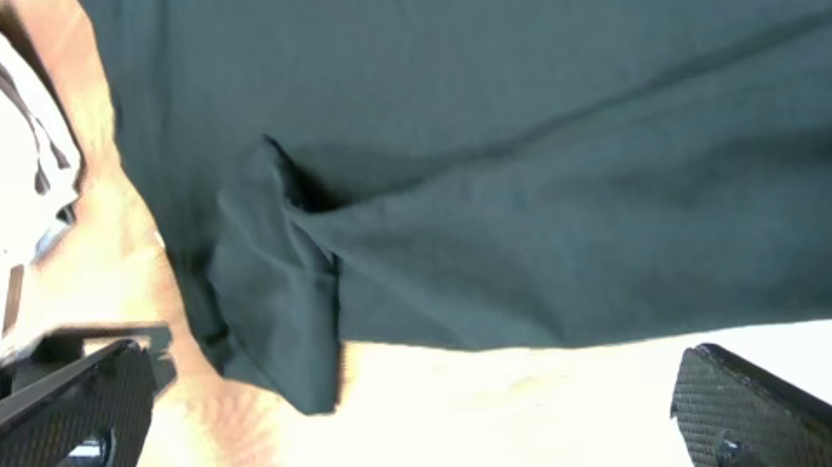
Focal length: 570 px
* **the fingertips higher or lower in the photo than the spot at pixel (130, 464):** higher
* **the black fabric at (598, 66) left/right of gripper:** right
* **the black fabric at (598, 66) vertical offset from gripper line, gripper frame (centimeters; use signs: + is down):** -0.8
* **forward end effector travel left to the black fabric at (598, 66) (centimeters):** 17.3
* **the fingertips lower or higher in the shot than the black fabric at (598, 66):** lower
